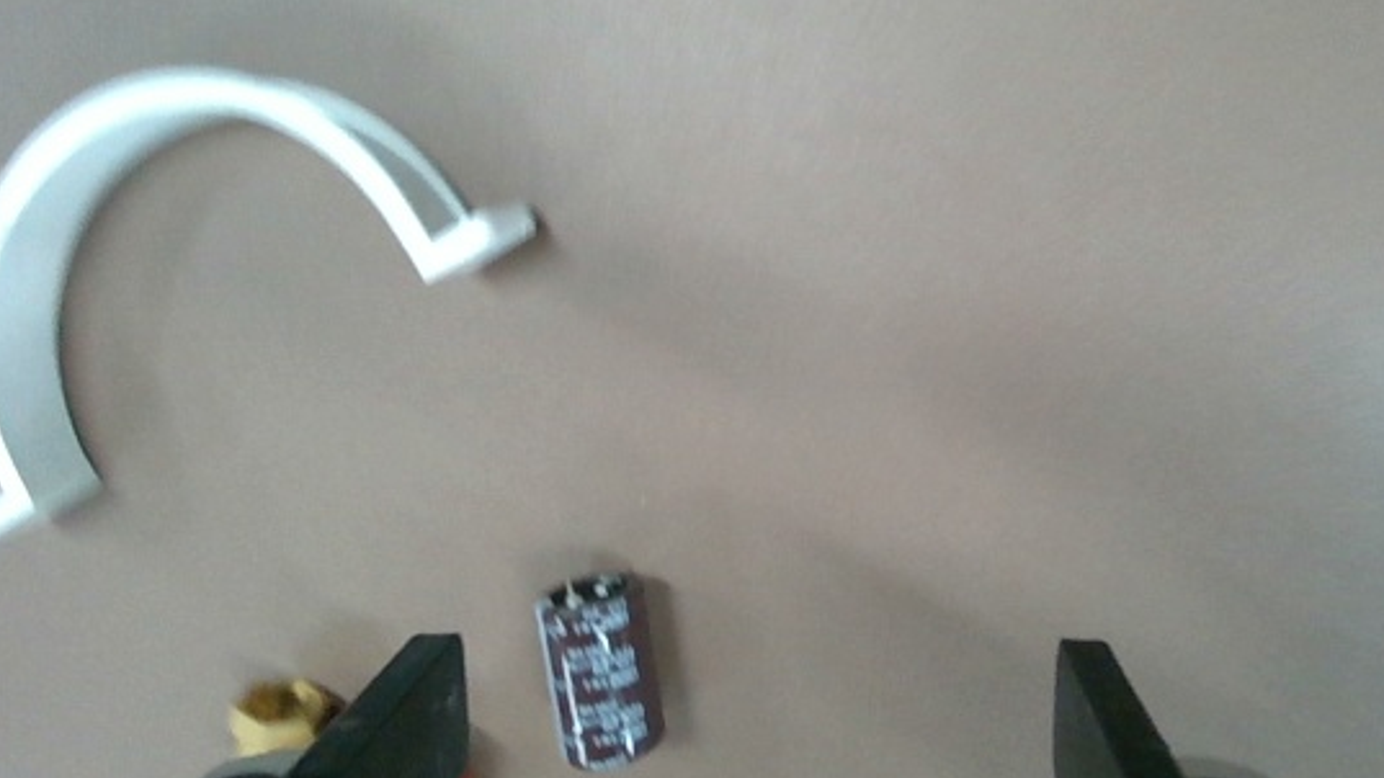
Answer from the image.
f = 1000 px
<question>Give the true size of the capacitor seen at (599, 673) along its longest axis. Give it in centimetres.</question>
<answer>5.3 centimetres.</answer>
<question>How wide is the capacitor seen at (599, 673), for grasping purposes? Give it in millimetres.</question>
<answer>30 millimetres.</answer>
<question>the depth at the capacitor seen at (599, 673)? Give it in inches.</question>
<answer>10.9 inches.</answer>
